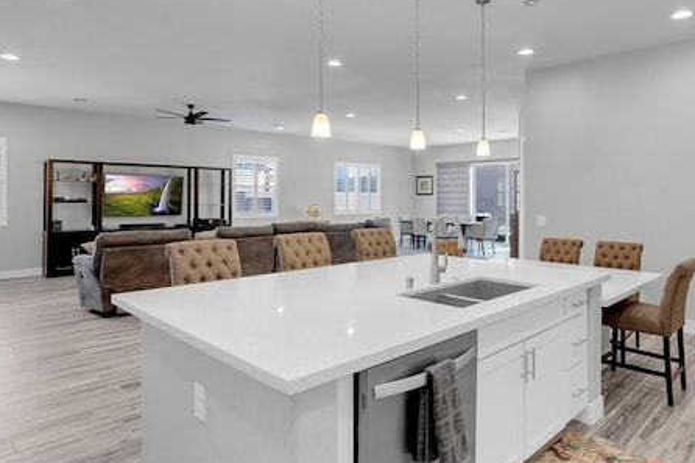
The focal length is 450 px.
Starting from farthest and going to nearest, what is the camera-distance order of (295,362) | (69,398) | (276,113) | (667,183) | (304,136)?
1. (304,136)
2. (276,113)
3. (667,183)
4. (69,398)
5. (295,362)

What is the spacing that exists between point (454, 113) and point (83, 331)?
6363 millimetres

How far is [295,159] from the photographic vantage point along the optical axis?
1157 cm

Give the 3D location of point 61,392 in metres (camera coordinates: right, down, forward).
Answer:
(-2.01, 1.14, 3.61)

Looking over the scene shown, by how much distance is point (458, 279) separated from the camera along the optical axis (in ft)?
8.59

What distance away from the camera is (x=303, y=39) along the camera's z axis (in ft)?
15.0

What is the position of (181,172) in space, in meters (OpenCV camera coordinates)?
(-3.39, -1.27, 10.02)

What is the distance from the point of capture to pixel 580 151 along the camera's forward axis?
16.1 ft

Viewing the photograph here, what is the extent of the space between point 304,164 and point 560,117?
755 cm

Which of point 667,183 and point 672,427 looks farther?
point 667,183

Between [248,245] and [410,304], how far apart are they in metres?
4.43

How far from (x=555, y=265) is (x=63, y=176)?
8.57 m

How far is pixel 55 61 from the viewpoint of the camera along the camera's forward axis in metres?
5.62

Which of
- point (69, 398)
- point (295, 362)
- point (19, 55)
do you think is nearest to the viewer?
point (295, 362)

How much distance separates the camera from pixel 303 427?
4.34 feet

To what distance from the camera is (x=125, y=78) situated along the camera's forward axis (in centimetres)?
629

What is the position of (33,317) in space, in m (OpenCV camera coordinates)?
(-3.55, 0.97, 5.81)

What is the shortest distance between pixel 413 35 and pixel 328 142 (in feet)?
25.6

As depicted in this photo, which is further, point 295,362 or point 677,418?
point 677,418

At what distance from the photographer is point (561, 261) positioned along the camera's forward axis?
4.04 m

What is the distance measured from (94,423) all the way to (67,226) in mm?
6830

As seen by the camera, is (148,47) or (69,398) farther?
(148,47)

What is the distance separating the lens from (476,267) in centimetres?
303
